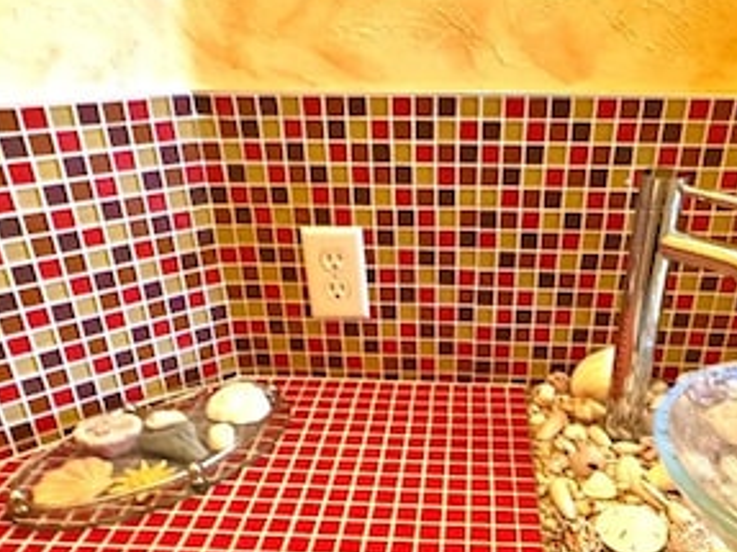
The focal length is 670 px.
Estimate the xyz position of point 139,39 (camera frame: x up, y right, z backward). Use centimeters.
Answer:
(25, -25, -83)

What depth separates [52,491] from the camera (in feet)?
2.54

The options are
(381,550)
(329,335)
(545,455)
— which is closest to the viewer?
(381,550)

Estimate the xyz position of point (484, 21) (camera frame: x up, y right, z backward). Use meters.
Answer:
(0.28, 0.14, -0.80)

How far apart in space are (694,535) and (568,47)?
1.87ft

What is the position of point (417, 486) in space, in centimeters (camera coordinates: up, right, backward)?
(-25, 6, -76)

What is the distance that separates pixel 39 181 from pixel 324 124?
0.32 metres

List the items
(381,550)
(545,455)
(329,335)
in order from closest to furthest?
(381,550), (545,455), (329,335)

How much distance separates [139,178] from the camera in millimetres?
858

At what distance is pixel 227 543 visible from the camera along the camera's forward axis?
696 millimetres

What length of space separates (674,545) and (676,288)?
372mm

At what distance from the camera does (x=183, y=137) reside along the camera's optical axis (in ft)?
2.88

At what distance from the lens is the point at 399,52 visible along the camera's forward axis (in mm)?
828

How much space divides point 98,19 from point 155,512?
541 mm

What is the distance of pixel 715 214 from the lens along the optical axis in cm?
83

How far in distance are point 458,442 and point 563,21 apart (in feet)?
1.69

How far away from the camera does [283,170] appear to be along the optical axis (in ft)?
2.92

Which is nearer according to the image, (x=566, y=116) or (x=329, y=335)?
(x=566, y=116)

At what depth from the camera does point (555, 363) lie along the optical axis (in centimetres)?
93

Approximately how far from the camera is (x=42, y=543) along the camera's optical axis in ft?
2.34

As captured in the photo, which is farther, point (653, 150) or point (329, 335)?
point (329, 335)

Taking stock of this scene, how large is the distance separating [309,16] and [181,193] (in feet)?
0.87

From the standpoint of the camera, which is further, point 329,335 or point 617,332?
point 329,335
